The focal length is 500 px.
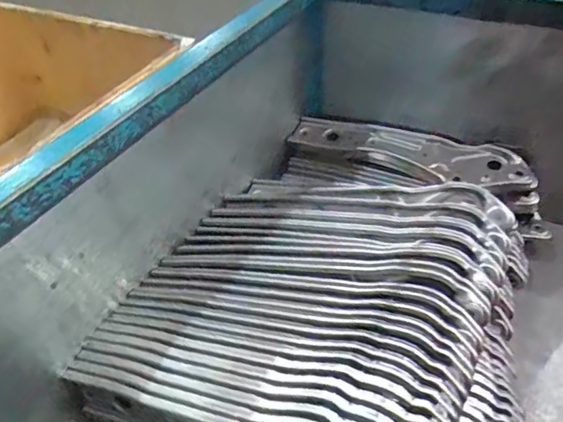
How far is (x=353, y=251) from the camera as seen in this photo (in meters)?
0.67

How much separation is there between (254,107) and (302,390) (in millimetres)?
741

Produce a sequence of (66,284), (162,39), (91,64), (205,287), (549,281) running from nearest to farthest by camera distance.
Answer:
(66,284) < (205,287) < (549,281) < (162,39) < (91,64)

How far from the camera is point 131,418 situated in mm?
611

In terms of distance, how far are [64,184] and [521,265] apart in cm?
65.6

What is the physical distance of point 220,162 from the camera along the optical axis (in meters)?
1.11

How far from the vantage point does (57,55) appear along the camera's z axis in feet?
7.29

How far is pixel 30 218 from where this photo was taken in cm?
47.5

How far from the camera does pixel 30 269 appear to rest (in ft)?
1.75

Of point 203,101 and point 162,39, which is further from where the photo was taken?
point 162,39

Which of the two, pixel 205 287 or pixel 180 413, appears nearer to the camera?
pixel 180 413

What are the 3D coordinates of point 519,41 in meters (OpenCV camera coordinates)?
(0.389, -0.278, 0.810)

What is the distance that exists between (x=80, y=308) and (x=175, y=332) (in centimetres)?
12.7

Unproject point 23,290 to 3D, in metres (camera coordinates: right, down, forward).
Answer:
(-0.284, 0.087, 0.545)

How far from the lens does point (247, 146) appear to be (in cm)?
113.0

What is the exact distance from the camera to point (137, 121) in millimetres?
571

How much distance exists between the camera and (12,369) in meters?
0.59

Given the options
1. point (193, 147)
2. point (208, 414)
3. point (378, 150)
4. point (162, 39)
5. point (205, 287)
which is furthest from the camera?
point (162, 39)

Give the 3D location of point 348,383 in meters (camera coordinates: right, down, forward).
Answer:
(0.066, 0.168, 0.484)

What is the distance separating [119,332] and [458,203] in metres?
0.51

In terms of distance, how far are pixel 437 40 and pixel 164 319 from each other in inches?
26.50

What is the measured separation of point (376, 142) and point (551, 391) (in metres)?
0.51

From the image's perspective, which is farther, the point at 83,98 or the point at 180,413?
the point at 83,98
